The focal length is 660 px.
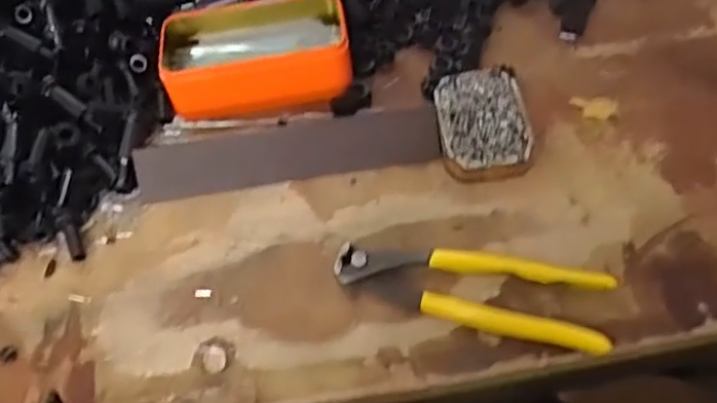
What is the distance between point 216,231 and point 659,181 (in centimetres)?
30.0

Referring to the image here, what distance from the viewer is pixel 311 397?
0.380 metres

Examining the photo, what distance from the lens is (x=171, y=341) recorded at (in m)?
0.412

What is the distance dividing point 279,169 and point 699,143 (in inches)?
11.52

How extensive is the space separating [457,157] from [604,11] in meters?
0.202

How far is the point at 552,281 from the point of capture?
400 millimetres

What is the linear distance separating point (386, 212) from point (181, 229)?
0.144m

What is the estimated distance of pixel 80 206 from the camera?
18.52 inches

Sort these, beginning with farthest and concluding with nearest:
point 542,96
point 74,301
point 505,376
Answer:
point 542,96, point 74,301, point 505,376

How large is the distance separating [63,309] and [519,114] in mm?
333

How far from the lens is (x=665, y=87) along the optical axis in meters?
0.482

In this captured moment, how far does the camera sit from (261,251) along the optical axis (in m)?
0.443

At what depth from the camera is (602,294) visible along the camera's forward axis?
1.302 ft

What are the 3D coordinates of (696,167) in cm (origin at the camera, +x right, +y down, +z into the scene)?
(22.6, -2.3, 44.0)

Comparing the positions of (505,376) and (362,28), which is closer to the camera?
(505,376)

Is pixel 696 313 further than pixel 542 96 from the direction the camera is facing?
No

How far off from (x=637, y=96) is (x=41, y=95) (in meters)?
0.446

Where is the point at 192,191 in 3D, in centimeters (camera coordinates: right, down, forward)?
(-12.0, -0.7, 47.8)

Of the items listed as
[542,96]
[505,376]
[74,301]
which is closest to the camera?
[505,376]

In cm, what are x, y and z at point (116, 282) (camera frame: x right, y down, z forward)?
(-16.1, 5.4, 44.0)

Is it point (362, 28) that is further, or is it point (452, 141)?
point (362, 28)

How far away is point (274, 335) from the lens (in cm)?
40.9

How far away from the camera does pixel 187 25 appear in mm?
528
